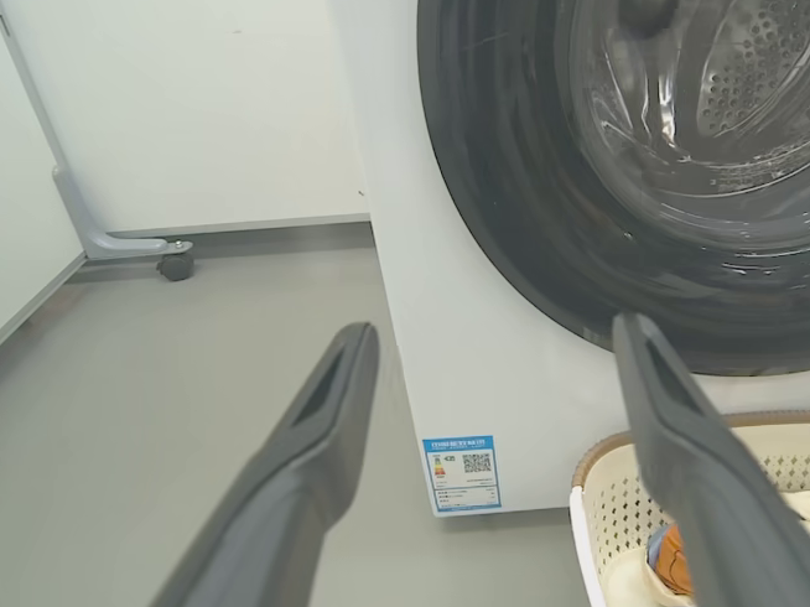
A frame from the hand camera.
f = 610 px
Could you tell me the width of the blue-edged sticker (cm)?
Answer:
Approx. 6.4 cm
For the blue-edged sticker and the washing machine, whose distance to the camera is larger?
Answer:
The blue-edged sticker
